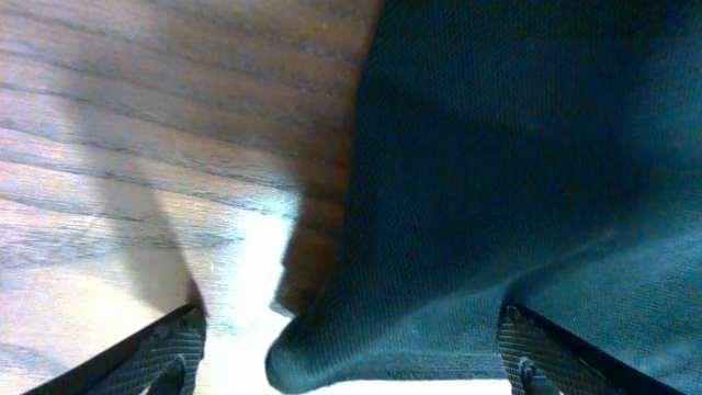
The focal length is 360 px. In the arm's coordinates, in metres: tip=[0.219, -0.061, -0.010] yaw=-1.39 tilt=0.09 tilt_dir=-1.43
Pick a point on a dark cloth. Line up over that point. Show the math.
Dark cloth: pixel (524, 201)
Where the gripper would land: (350, 324)
Error right in the picture ~ 0.037 m
Error up in the picture ~ 0.038 m
Picture right, in the arm's axes = (cos(yaw), sin(yaw)) = (cos(-1.39), sin(-1.39)) = (0.180, -0.984)
Picture up, in the arm's axes = (-sin(yaw), cos(yaw)) = (0.984, 0.180)
Move = error right * picture right + error up * picture up = 0.037 * (0.180, -0.984) + 0.038 * (0.984, 0.180) = (0.044, -0.030) m
Target = tip + move = (0.219, -0.061) + (0.044, -0.030) = (0.263, -0.091) m
Distance to move = sqrt(0.044**2 + (-0.030)**2) = 0.053 m
Lined up before moving (within 0.02 m)? 0.053 >= 0.02, so no
